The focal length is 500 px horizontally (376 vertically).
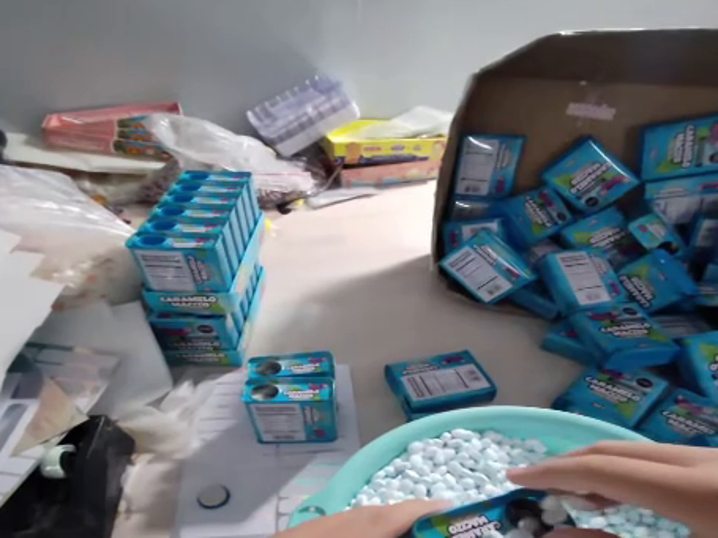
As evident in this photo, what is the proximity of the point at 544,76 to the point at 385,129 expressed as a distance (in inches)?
15.57

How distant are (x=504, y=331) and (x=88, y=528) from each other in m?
0.516

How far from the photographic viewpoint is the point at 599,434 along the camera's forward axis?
383 millimetres

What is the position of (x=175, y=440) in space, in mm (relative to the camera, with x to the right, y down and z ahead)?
(-180, 218, 454)

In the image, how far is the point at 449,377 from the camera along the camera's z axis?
1.645 ft

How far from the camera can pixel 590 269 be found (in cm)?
60.9

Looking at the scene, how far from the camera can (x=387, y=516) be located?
0.596ft

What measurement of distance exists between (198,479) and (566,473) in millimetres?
369

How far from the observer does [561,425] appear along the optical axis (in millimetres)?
384

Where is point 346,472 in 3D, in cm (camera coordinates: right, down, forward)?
(-0.9, 18.8, 32.0)

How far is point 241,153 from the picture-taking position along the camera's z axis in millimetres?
865

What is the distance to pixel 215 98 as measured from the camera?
150.3 centimetres

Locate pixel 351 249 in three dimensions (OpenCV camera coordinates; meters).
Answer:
(-0.013, -0.038, 0.922)

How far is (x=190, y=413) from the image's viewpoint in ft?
1.613

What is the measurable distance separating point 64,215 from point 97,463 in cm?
38.9

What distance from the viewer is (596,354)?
1.737 ft

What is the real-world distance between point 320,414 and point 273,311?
0.897 ft
